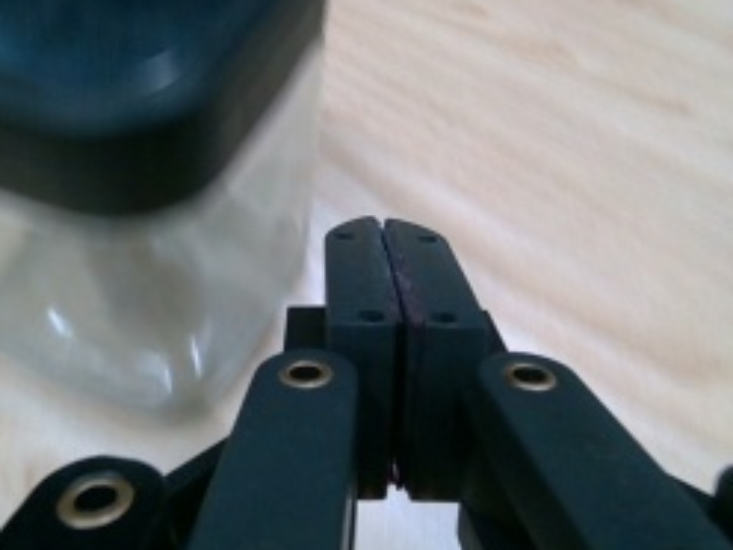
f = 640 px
Input: From where this photo was taken, how far away is pixel column 326, row 391?
A) 68 millimetres
B) 35 millimetres
Output: A) 68 millimetres
Input: Could you estimate how much farther pixel column 403, row 545 is from the camera than pixel column 367, row 391?
A) 110 millimetres
B) 54 millimetres
Output: B) 54 millimetres
Input: What is the depth value of pixel column 427, row 391?
A) 164 millimetres
B) 77 millimetres
Output: B) 77 millimetres
Input: Pixel column 462, row 332 and pixel column 690, row 442: which is further from the camera?
A) pixel column 462, row 332
B) pixel column 690, row 442
Output: B) pixel column 690, row 442
Input: Depth reading at pixel column 229, row 400?
A) 221 millimetres
B) 145 millimetres
C) 337 millimetres
D) 95 millimetres
Output: B) 145 millimetres
Input: Can you measure pixel column 326, row 391 to pixel column 229, row 400?
A) 169 millimetres
B) 83 millimetres
Output: B) 83 millimetres
